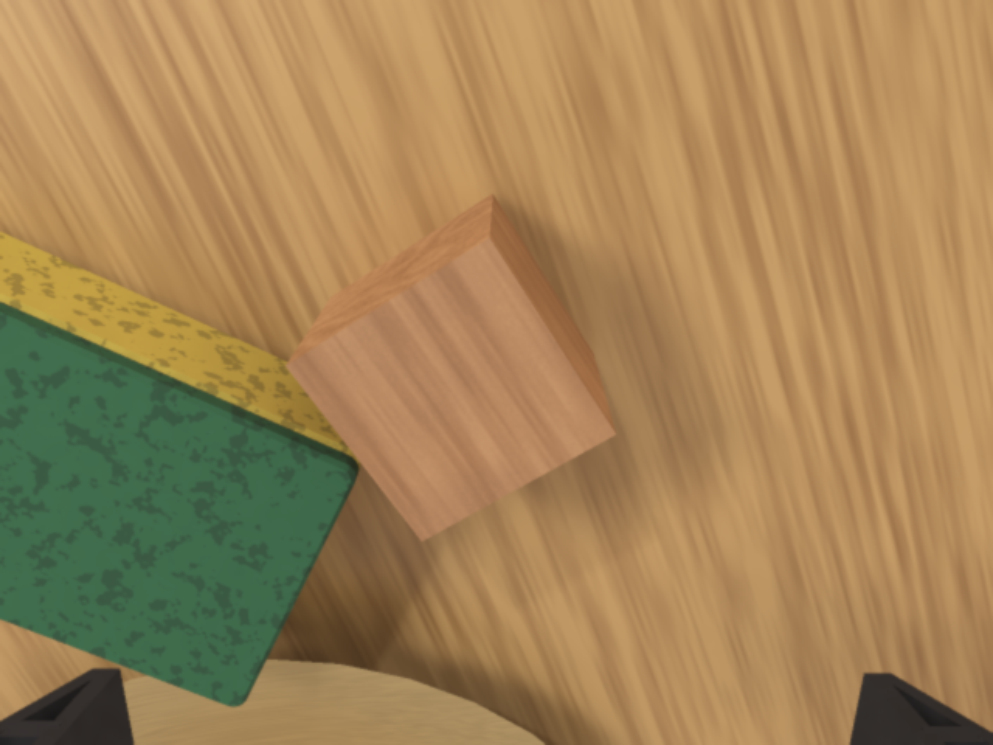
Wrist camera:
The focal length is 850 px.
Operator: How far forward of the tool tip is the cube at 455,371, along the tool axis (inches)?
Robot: Estimated 2.9 in.
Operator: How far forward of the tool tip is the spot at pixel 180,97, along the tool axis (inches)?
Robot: Estimated 4.7 in.
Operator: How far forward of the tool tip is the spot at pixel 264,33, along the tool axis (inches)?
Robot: Estimated 4.7 in.
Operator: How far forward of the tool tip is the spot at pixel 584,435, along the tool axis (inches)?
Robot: Estimated 2.9 in.
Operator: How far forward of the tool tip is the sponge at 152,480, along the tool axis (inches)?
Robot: Estimated 3.3 in.
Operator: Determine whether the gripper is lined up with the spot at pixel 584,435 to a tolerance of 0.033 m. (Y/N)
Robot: Y
